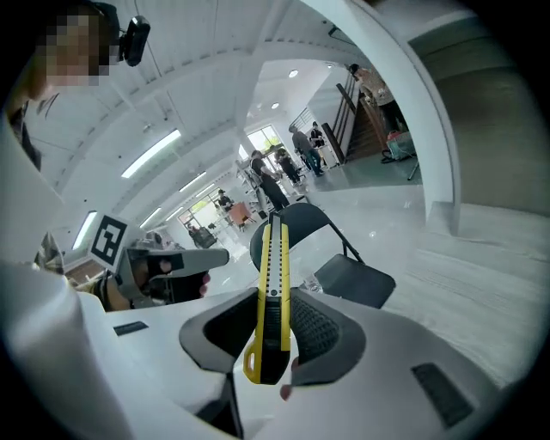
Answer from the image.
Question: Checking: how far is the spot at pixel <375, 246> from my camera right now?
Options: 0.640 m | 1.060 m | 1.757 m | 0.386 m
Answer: 1.060 m

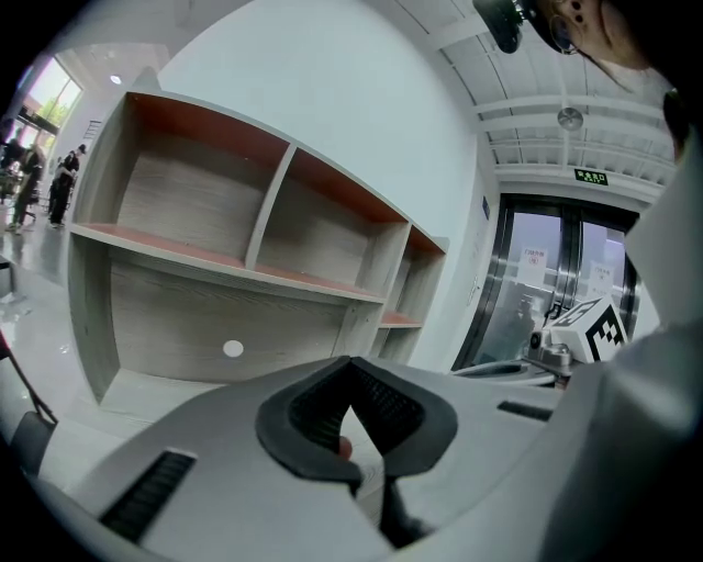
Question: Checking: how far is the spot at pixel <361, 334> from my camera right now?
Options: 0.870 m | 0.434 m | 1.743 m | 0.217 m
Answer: 0.434 m

